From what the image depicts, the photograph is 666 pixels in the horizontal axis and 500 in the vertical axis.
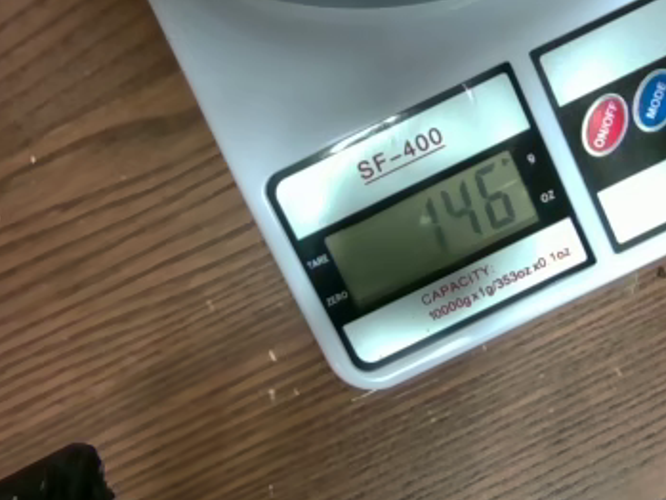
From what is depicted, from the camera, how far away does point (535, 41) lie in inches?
5.88

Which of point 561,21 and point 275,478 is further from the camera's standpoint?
point 275,478

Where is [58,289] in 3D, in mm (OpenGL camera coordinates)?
(-77, -11, -186)

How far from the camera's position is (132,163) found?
18.4 cm

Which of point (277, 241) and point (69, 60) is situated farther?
point (69, 60)

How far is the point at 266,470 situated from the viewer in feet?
0.587

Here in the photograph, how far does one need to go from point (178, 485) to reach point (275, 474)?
1.10 inches

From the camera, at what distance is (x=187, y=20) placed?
0.159 meters

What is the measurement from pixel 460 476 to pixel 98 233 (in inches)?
4.87

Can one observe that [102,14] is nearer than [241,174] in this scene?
No

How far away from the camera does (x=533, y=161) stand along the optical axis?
152 mm

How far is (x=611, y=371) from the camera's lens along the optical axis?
0.167m

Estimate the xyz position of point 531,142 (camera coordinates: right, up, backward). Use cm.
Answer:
(5.0, 2.7, -15.2)

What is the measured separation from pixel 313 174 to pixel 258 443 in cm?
7.9

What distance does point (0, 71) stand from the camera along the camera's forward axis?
0.618 feet

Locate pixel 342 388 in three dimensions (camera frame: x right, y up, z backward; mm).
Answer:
(3, -39, -176)

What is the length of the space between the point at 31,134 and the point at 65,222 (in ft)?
0.087

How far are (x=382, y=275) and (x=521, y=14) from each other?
0.074 meters

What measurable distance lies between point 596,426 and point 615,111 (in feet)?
0.287

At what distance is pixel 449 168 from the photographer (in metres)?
0.154

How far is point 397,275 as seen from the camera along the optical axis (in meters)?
0.158
